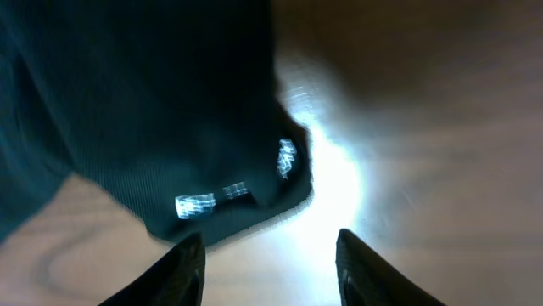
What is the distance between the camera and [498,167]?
116 mm

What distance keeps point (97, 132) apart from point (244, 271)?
0.119m

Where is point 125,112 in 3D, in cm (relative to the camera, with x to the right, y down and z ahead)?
(-4.9, -1.3, 9.2)

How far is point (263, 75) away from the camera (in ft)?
0.340

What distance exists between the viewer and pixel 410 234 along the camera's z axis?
0.139 meters

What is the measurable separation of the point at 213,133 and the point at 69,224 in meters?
0.133

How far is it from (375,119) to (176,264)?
90 millimetres

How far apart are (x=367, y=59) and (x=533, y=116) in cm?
6.7

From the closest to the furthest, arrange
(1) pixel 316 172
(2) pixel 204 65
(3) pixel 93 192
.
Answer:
1. (2) pixel 204 65
2. (1) pixel 316 172
3. (3) pixel 93 192

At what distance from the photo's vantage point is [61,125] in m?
0.088

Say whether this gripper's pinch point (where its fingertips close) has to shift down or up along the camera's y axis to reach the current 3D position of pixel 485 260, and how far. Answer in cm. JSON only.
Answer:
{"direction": "down", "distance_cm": 2.1}

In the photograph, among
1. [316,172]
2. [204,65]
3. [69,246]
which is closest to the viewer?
[204,65]

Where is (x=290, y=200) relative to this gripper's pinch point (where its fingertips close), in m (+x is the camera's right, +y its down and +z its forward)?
(0.010, -0.013, 0.028)

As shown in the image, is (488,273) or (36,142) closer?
(36,142)

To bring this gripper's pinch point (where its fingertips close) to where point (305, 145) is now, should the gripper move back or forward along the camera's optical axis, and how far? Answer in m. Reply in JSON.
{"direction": "forward", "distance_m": 0.025}

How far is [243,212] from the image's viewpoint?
121 mm

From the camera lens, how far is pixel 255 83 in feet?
0.340

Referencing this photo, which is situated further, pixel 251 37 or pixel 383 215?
pixel 383 215

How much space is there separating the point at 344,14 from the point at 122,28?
0.074m

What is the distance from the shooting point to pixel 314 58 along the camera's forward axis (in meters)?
0.104

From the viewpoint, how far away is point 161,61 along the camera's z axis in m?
0.092

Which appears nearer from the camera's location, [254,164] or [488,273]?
[254,164]

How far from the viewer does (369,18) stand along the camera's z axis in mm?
95

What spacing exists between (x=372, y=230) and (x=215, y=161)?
0.089 metres

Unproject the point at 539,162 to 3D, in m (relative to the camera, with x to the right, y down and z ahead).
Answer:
(0.111, 0.005, 0.113)

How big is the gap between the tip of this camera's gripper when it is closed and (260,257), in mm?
71

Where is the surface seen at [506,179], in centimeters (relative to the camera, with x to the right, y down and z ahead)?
(10.3, 1.2, 11.8)
